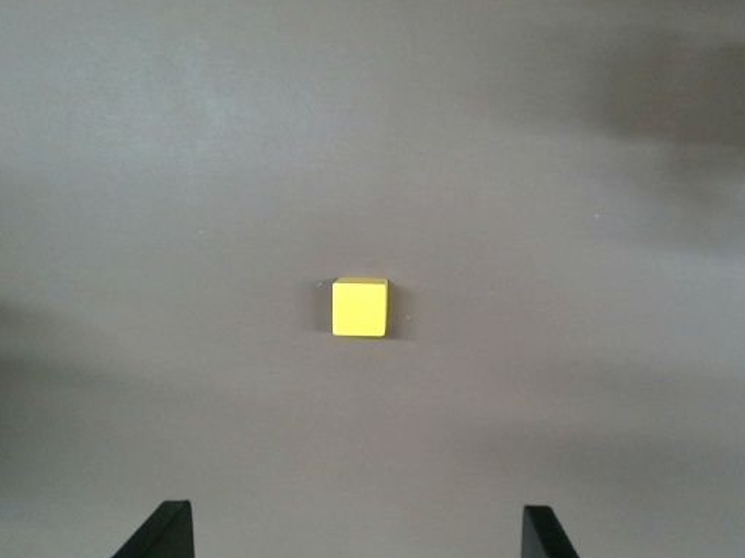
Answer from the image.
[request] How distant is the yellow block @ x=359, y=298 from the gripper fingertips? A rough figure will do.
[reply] Distance is 0.37 meters.
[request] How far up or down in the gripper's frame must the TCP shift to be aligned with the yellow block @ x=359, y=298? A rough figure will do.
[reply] Move the gripper 0.03 meters up.
